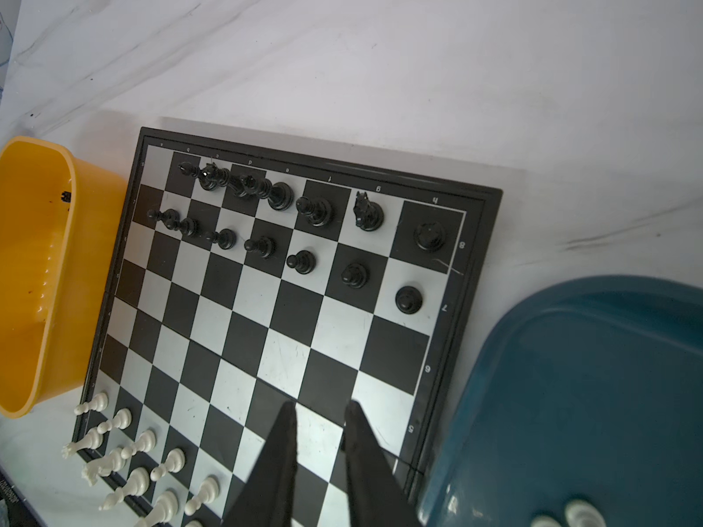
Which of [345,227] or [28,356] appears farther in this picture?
[28,356]

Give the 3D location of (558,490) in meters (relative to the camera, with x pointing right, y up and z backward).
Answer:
(0.110, -0.114, -0.180)

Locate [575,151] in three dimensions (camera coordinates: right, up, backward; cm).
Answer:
(12.7, 6.1, -18.3)

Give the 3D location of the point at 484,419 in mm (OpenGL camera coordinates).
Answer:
(77, -86, -189)

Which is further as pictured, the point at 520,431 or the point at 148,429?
the point at 148,429

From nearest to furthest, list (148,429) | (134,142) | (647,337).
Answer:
(647,337) → (148,429) → (134,142)

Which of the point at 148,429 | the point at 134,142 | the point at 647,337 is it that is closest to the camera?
the point at 647,337

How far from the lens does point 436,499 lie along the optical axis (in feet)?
0.452

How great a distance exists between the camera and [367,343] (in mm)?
194

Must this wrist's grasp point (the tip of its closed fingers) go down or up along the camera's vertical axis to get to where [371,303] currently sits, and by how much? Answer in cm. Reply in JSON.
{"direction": "up", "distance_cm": 2.3}

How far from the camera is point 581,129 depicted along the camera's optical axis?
0.182m

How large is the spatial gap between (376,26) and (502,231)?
16.7 cm

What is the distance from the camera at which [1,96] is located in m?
0.424

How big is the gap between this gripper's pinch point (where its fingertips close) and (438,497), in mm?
82

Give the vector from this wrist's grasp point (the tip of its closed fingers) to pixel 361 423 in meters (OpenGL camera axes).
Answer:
(0.015, 0.006, 0.013)

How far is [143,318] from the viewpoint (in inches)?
10.03

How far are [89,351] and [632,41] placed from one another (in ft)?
1.555

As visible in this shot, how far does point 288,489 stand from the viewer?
6.6 cm

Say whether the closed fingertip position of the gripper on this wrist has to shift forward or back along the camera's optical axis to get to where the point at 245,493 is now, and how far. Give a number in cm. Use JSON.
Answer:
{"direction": "back", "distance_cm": 3.6}

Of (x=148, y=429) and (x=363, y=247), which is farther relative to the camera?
(x=148, y=429)

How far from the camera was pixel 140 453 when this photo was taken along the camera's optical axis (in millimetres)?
251

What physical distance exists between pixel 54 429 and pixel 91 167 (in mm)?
305

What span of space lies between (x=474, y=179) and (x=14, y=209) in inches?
18.49

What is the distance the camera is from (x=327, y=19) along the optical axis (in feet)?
0.755

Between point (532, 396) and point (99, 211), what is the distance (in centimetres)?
36.1

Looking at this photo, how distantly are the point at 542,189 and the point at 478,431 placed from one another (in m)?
0.140

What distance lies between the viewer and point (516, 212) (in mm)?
190
